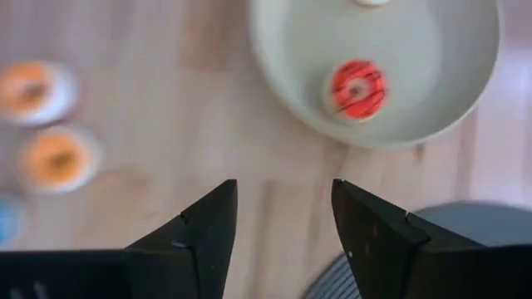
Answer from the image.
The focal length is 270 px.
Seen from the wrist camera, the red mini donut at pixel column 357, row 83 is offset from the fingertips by 5.7 centimeters to the right.
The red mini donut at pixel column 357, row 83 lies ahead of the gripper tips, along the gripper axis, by 10.7 centimeters.
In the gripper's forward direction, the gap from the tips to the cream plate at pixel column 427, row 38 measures 14.4 centimeters.
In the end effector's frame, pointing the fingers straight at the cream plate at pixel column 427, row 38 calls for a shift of 12.3 centimeters to the right and 6.3 centimeters up.
